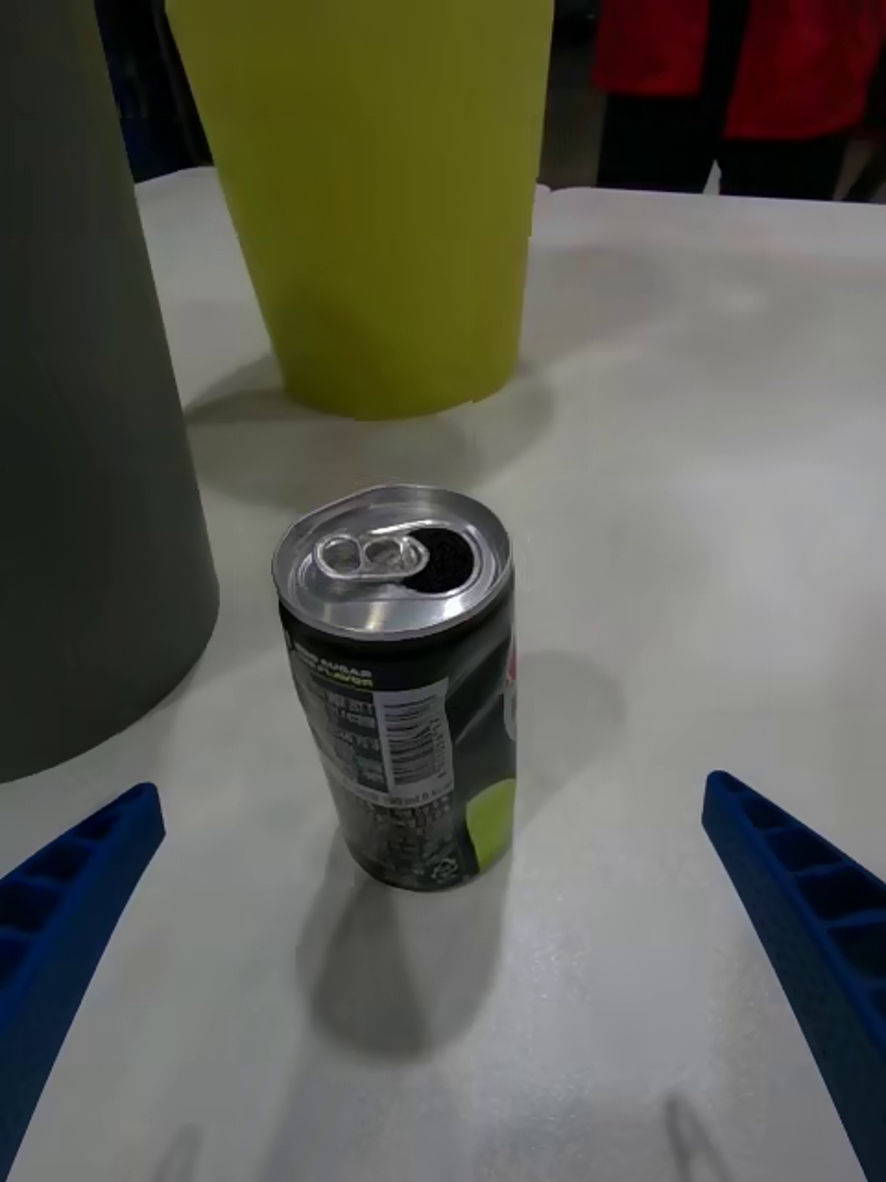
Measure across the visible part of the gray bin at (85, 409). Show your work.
Actual span: about 20.3 cm
Edge pixels: (109, 82), (109, 737)
Apparent span = 737 - 82 = 655 px
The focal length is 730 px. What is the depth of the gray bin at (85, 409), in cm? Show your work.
Depth = focal length * actual span / apparent span = 730 * 20.3 / 655 = 22.6 cm
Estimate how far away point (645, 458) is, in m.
0.38
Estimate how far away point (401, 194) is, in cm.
34.1
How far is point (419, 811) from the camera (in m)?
0.18
